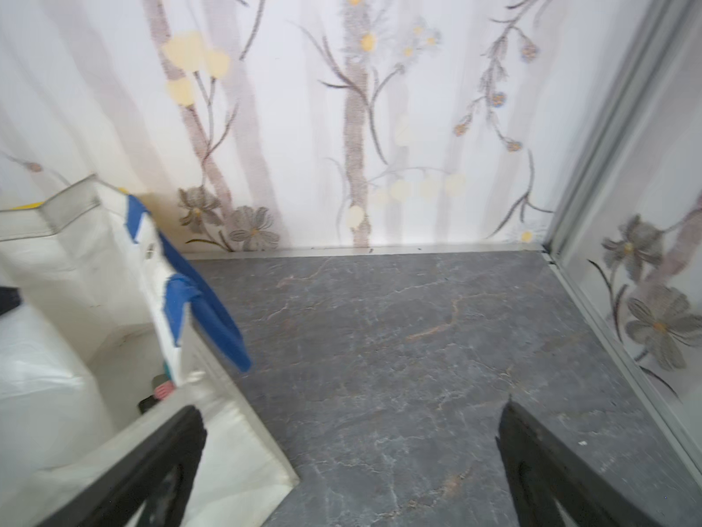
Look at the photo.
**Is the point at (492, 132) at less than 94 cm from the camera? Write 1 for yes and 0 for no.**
1

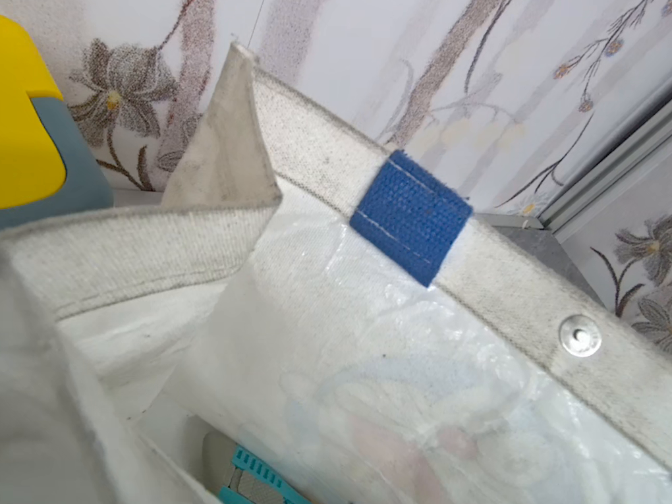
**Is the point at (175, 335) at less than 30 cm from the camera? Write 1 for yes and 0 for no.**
1

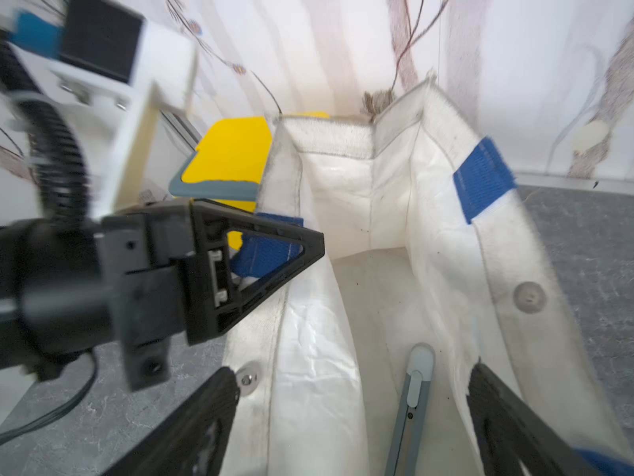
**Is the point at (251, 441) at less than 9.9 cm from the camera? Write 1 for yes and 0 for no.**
0

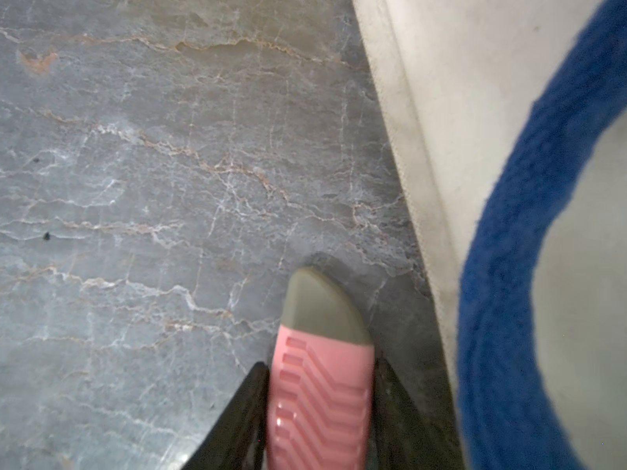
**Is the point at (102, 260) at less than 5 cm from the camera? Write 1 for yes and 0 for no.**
0

